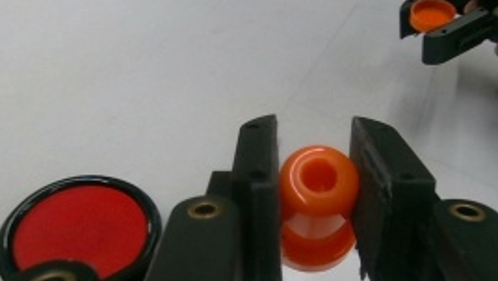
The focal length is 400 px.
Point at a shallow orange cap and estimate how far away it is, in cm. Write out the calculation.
Pixel: (432, 12)
Endpoints: (411, 14), (454, 14)
Apparent size = 454 - 411 = 43 px
Real size ≈ 2.7 cm
Depth = focal length · real size / apparent size = 400 · 2.7 / 43 = 25.1 cm
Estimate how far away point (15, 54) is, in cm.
26.5
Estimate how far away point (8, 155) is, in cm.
21.3
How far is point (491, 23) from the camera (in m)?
0.239
